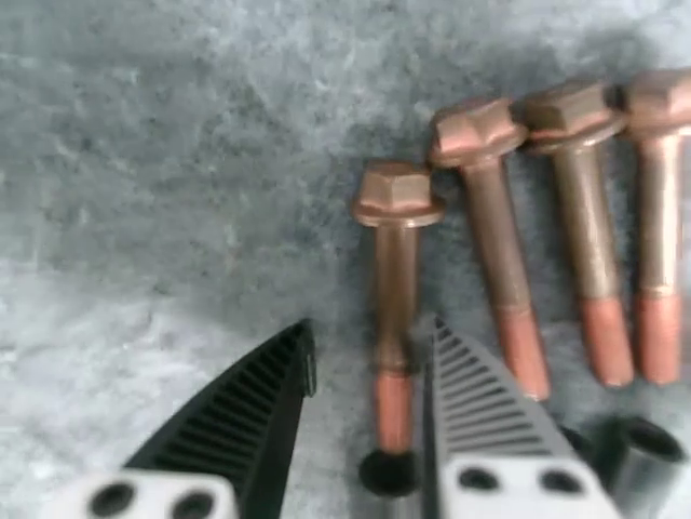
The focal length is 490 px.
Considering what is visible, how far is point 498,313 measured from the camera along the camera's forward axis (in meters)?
0.113

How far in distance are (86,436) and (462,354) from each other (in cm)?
10.1

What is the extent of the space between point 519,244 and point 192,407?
7.6 centimetres

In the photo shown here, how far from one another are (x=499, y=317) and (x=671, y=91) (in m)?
0.056

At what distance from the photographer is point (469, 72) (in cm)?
10.2

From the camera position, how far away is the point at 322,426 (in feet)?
0.428

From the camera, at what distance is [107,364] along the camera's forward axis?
0.123m

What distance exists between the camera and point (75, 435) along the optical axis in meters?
0.130

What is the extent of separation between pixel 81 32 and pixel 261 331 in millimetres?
75

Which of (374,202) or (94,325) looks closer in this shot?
(374,202)

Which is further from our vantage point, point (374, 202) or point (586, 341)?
point (586, 341)

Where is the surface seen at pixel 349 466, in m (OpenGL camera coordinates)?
(0.001, -0.057, -0.135)

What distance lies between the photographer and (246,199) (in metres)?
0.110

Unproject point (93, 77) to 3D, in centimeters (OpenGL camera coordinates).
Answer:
(-5.3, 3.8, -10.2)

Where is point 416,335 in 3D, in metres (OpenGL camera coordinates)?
(0.017, -0.018, -0.116)

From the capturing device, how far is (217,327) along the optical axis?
0.395ft

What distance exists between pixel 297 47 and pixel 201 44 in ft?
0.064

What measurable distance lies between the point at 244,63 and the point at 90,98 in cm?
3.4

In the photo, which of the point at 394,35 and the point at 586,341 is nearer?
the point at 394,35

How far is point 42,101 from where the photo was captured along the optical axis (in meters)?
0.103

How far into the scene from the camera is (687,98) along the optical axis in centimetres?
9.0
